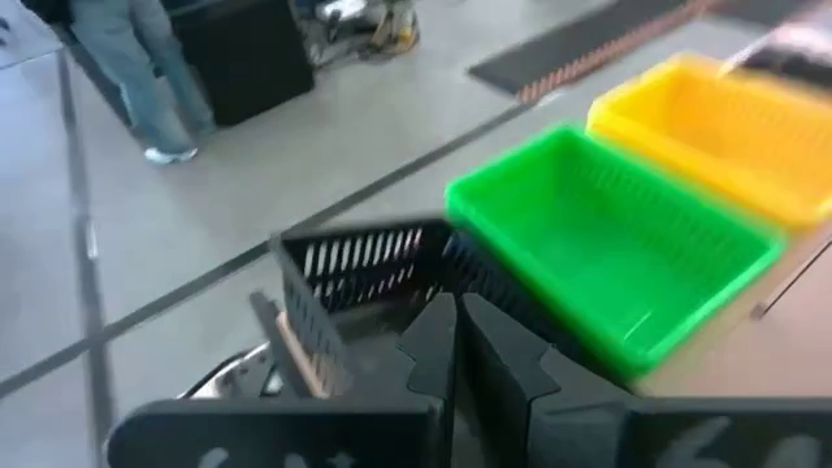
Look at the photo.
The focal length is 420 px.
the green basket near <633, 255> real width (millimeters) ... 159
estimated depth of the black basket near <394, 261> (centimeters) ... 28.9
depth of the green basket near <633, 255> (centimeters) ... 30.3
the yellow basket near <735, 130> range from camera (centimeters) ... 32.5
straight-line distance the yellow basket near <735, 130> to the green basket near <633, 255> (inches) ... 5.3
